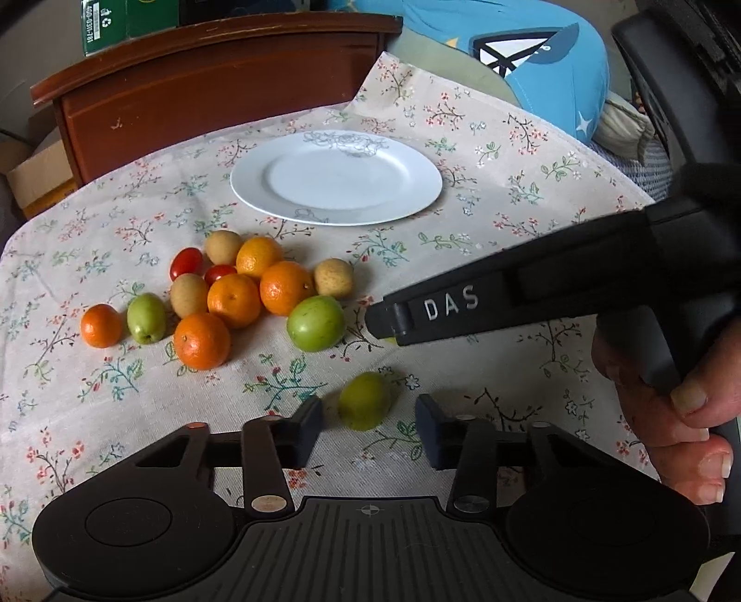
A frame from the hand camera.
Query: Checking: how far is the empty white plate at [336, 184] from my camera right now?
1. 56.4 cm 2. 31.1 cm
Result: 2.
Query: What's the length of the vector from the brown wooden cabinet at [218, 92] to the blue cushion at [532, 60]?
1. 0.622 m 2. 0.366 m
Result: 2.
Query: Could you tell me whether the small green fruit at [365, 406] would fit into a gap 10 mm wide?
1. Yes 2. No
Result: 2.
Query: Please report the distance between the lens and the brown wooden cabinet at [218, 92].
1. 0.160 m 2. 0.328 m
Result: 2.
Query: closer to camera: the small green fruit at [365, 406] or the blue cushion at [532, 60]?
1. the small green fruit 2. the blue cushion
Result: 1.
